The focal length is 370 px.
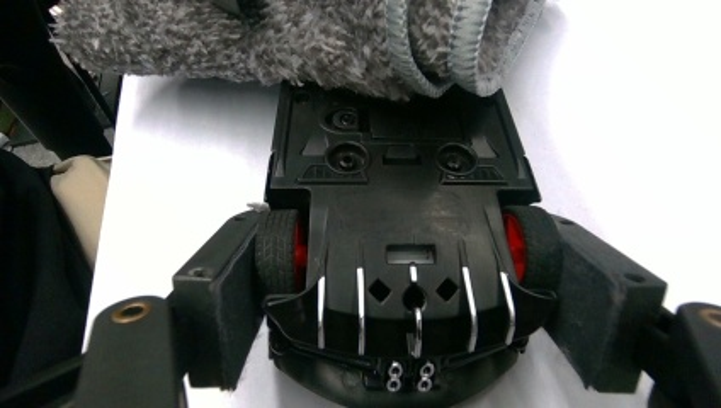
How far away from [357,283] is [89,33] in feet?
0.435

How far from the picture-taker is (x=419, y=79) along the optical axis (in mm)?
92

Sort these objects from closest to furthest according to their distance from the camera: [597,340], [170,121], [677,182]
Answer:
[597,340], [677,182], [170,121]

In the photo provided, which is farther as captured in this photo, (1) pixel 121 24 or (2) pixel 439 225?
(1) pixel 121 24

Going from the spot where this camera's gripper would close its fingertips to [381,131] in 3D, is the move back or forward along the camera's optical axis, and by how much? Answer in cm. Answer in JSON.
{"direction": "back", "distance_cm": 2.1}

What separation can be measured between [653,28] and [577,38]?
0.033 metres

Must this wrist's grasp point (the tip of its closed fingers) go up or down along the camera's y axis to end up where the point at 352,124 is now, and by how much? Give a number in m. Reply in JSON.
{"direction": "up", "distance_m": 0.026}

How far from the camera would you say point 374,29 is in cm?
9.1

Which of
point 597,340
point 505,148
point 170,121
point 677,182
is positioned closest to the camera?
point 597,340

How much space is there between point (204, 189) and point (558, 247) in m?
0.116

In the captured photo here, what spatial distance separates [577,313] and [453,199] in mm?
32

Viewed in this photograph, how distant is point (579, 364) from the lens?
0.069 metres

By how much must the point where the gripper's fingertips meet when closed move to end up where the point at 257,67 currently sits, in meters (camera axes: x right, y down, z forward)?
(-0.042, -0.051, 0.008)

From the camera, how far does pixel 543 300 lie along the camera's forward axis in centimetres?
7.1

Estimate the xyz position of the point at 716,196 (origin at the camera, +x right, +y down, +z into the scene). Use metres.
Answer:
(0.115, -0.002, 0.119)

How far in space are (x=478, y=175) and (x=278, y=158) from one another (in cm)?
4.6

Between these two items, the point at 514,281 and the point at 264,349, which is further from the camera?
the point at 264,349

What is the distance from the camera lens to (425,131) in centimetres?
9.2

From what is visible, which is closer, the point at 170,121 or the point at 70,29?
the point at 70,29

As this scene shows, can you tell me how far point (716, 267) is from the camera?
0.107m

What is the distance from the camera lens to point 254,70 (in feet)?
0.402

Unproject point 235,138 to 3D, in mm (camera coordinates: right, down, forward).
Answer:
(-49, -26, 147)

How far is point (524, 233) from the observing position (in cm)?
7.6

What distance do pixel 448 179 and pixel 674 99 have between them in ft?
0.394

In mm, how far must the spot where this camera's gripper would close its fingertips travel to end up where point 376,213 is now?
35

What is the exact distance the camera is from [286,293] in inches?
2.83

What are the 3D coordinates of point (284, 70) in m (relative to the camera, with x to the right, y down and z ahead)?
(-0.021, -0.037, 0.103)
